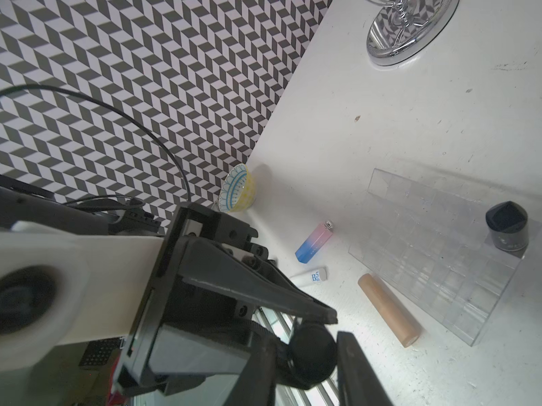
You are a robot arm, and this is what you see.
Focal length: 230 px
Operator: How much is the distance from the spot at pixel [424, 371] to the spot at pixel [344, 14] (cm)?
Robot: Roughly 67.7 cm.
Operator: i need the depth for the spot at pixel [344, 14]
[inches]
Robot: The spot at pixel [344, 14] sits about 21.6 in away.
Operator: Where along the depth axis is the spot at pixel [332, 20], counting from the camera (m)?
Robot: Close to 0.586 m.
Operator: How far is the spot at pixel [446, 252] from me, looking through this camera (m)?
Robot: Its depth is about 0.225 m.
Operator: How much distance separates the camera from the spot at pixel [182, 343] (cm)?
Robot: That's 10.8 cm.
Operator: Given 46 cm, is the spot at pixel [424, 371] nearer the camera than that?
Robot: Yes
